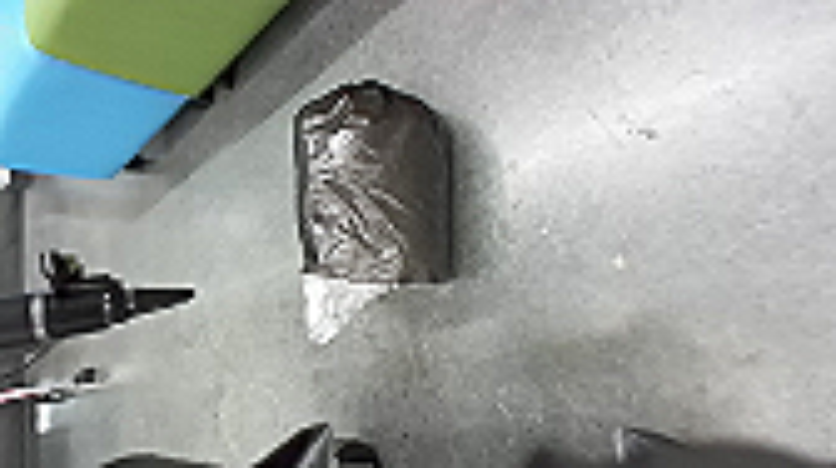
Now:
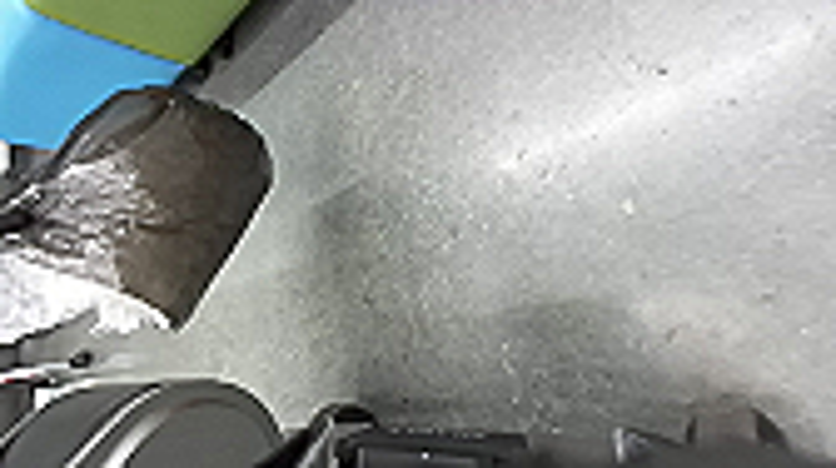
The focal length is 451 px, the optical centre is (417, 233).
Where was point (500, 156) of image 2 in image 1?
[496, 205]
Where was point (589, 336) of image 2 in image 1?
[581, 384]
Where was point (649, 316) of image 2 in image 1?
[638, 370]
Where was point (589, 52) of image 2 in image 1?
[581, 109]
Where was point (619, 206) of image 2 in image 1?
[610, 261]
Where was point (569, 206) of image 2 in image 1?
[563, 258]
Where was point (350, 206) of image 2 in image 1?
hidden
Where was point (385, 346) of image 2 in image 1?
[385, 381]
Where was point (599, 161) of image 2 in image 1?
[591, 217]
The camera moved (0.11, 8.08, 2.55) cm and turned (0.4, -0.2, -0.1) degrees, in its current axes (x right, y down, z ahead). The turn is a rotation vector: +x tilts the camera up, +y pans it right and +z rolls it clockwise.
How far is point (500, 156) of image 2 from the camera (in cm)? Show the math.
Same point in image 1: (496, 205)
Lens distortion: small
Corrected for the turn = (496, 205) rotated by (-0.4, 0.2, 0.1) degrees = (498, 208)
Parallax in y = 208 - 156 = 52 px
Pixels from centre = 208 - 233 = -25 px
Depth = (focal length * move down - pixels from centre * move ahead) / parallax = (451 * 8.08 - (-25) * 2.55) / 52 = (3644.08 - (-63.75)) / 52 = 3707.83 / 52 = 71.3 cm
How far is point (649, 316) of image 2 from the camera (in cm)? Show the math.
Same point in image 1: (638, 370)
Lens distortion: small
Corrected for the turn = (638, 370) rotated by (-0.4, 0.2, 0.1) degrees = (640, 374)
Parallax in y = 374 - 316 = 58 px
Pixels from centre = 374 - 233 = 141 px
Depth = (focal length * move down - pixels from centre * move ahead) / parallax = (451 * 8.08 - 141 * 2.55) / 58 = (3644.08 - 359.55) / 58 = 3284.53 / 58 = 56.6 cm
